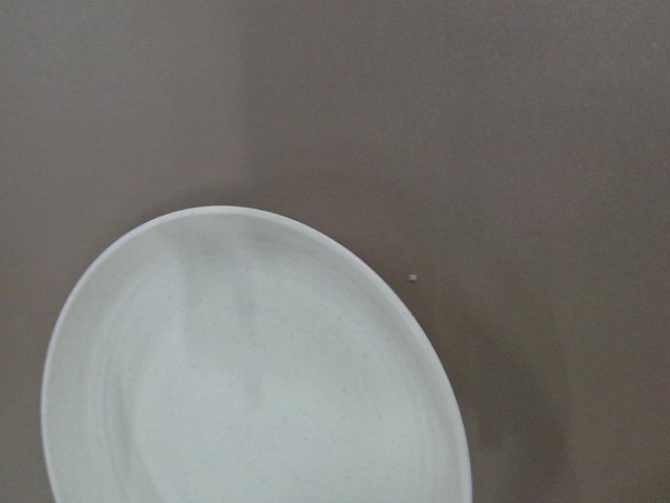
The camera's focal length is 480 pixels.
How far does the camera sit from pixel (114,253)? -> 21.7 cm
How far does the camera sit from pixel (594,212)? -> 16.7 cm
How far does the camera sit from pixel (560,269)? -> 17.2 cm
How far does the camera sit from pixel (428,192)? -> 18.7 cm
How far does the camera sit from pixel (82,183)? -> 25.1 cm
How far does the camera sit from pixel (643,238)? -> 16.2 cm
What depth would a depth sensor at the camera report for pixel (602,475)? -> 16.9 cm
